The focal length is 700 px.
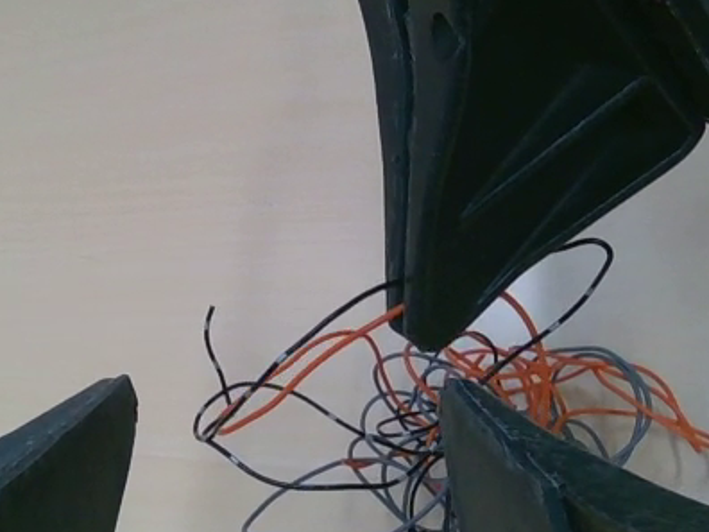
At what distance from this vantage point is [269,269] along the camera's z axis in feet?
1.167

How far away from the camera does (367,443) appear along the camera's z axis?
0.298 metres

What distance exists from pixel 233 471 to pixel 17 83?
0.349 m

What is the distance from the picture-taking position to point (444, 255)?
0.159 metres

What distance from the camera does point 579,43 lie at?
0.143 metres

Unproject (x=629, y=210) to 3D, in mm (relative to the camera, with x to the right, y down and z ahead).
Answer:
(117, -23, 309)

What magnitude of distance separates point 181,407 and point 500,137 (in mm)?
242

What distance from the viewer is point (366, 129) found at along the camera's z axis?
375 millimetres

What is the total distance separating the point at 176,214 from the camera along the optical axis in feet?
1.291

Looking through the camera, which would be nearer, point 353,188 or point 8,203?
point 353,188

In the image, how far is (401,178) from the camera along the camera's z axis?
160mm

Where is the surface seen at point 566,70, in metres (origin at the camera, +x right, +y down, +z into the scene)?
(0.042, -0.039, 0.145)

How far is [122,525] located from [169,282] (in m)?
0.127

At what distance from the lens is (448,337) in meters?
0.173

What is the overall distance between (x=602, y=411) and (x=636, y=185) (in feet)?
0.461

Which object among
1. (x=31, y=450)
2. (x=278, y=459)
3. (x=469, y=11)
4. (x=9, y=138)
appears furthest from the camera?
(x=9, y=138)

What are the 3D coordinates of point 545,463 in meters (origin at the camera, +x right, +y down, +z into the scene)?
(0.026, 0.027, 0.095)

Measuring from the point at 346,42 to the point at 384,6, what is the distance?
270mm

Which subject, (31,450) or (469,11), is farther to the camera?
(469,11)

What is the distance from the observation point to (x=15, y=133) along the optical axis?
0.476 metres

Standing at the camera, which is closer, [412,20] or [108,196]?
[412,20]

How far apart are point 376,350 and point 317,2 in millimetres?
228

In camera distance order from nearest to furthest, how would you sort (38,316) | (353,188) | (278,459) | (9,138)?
1. (278,459)
2. (353,188)
3. (38,316)
4. (9,138)
